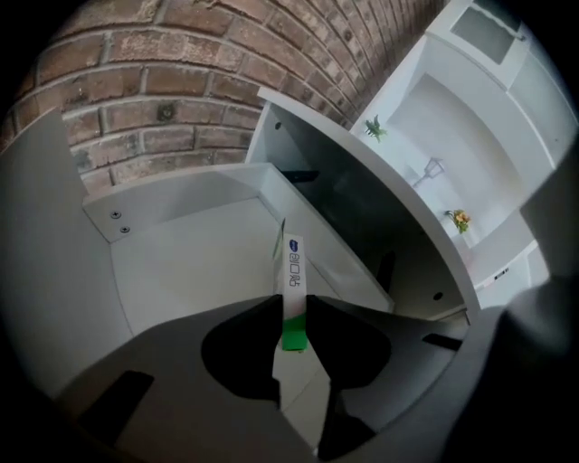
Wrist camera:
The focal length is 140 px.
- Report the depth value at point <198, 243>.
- Roughly 177 millimeters from the viewpoint.
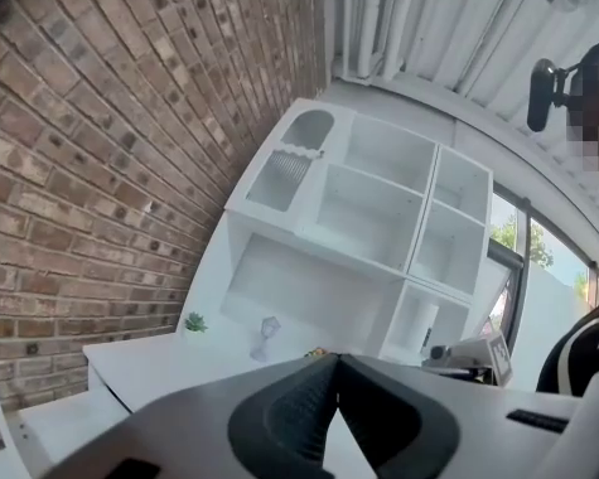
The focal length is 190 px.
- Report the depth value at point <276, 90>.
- Roughly 878 millimeters from the viewpoint.
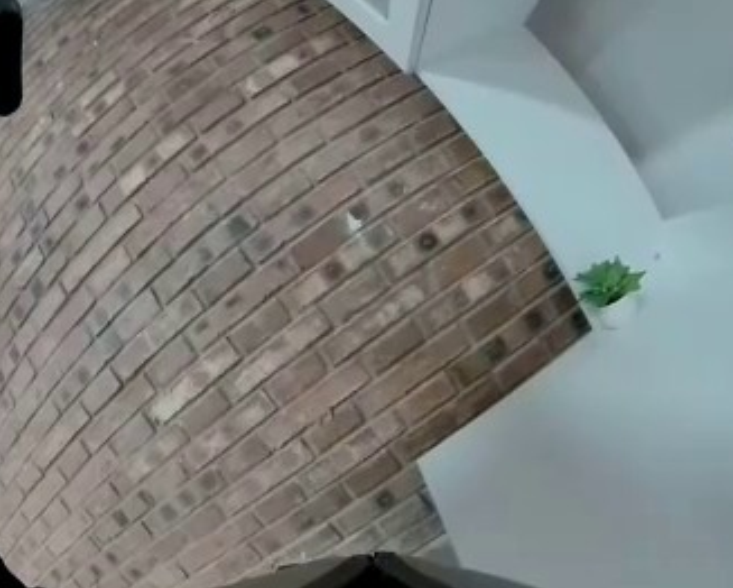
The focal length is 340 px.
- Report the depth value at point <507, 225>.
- Roughly 641 millimeters from the viewpoint.
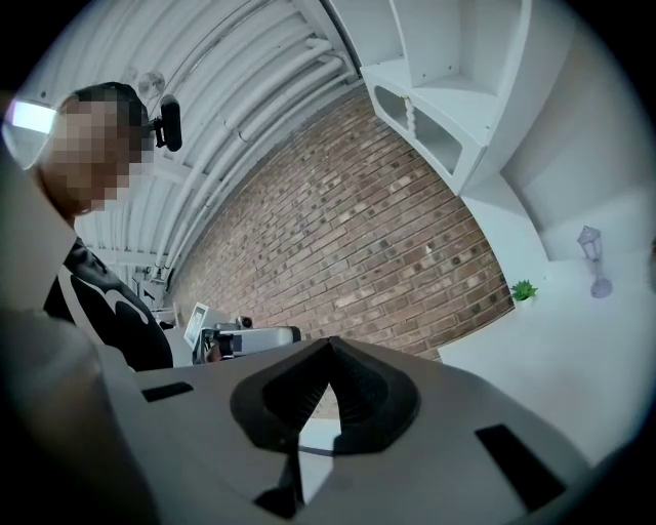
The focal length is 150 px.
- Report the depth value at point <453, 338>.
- Roughly 556 millimeters from the viewpoint.
